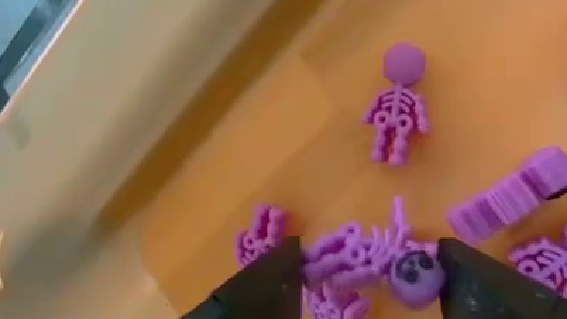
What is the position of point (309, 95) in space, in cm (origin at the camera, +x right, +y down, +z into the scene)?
(0.9, -2.1, 14.8)

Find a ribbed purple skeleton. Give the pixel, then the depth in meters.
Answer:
(361, 259), 0.116 meters

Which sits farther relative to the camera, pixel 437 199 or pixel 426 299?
pixel 437 199

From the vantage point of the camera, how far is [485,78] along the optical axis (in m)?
0.124

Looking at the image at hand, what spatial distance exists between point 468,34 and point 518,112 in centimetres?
2.6

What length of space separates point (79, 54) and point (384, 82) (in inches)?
3.25

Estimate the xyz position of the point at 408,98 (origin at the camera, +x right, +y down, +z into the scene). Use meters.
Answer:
(0.035, -0.017, 0.125)

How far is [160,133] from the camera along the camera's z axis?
15.9cm

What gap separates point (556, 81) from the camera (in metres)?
0.116

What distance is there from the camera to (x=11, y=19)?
1519mm

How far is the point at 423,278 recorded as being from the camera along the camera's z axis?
10.6 centimetres

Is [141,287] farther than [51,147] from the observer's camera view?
Yes

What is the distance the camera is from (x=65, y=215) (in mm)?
157

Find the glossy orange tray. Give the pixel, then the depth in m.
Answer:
(58, 188), 0.148 m

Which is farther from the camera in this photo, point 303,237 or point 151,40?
point 303,237

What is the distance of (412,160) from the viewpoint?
0.133 meters

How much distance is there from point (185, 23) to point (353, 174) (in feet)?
0.213

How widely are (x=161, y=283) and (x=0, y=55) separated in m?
1.652

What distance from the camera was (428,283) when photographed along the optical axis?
10.5 cm
